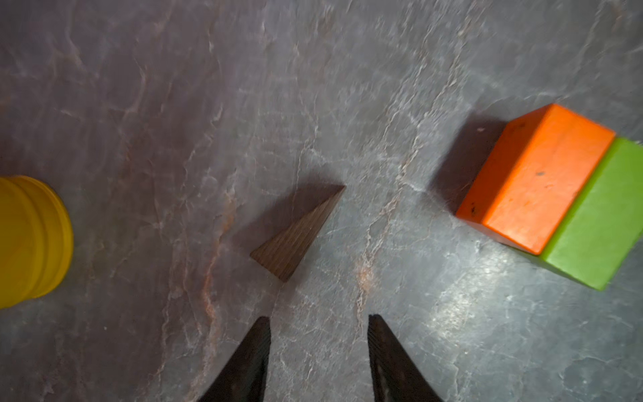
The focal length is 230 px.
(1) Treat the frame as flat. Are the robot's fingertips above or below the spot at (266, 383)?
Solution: above
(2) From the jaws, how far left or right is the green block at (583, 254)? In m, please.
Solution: right: 0.121 metres
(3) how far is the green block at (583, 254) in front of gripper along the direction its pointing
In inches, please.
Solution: 0.7 inches
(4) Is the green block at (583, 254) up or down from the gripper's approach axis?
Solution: up
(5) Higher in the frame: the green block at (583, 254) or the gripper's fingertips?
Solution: the green block at (583, 254)
